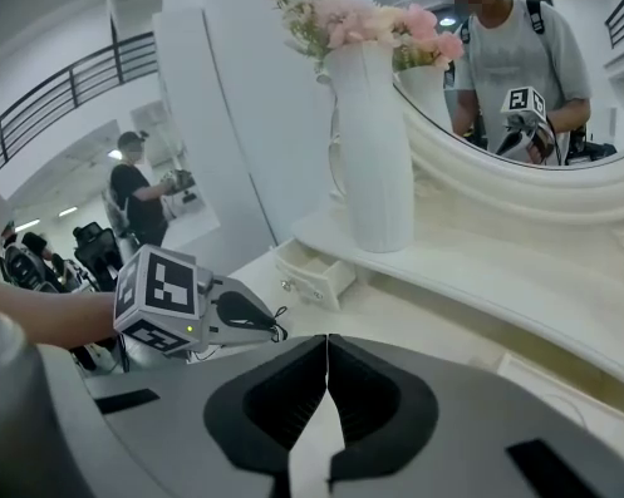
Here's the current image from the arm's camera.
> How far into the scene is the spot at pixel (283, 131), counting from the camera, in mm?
501 millimetres
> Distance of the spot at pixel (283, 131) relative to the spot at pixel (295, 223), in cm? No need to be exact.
31 centimetres
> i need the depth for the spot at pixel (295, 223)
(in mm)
405 millimetres
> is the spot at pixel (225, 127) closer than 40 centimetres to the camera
no
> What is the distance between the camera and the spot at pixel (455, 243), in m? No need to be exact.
0.21 metres
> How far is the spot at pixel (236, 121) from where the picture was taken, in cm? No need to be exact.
75 centimetres
